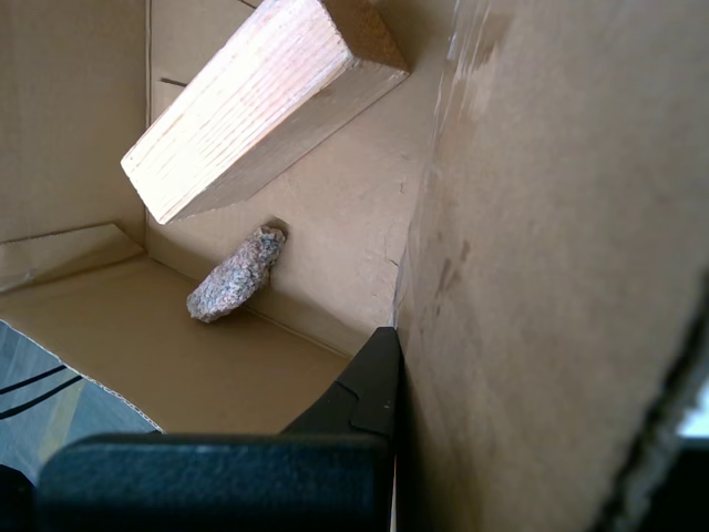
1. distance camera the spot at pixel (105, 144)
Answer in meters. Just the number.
0.268
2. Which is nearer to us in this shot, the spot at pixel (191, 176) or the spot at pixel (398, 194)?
spot at pixel (191, 176)
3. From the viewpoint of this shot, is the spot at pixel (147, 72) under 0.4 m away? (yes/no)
Yes.
